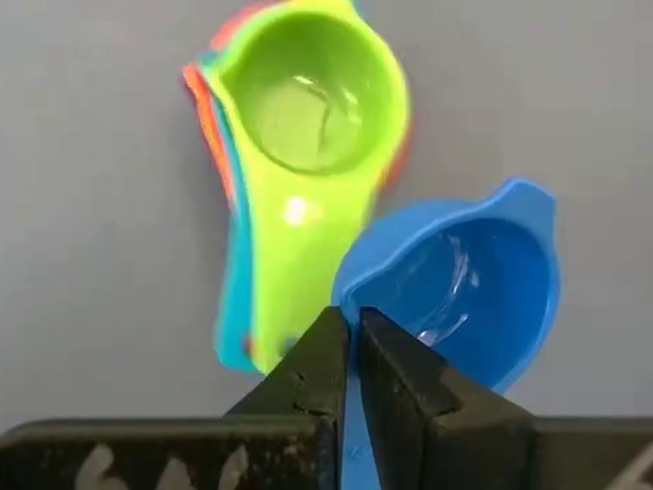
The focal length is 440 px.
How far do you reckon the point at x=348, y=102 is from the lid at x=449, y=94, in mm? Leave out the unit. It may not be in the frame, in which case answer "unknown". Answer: unknown
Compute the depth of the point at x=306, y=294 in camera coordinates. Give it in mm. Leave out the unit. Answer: 161
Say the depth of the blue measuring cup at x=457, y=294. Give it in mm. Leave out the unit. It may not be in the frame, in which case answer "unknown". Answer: 135
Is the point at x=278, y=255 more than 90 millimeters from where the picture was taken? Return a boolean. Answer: True
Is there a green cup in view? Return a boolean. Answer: True
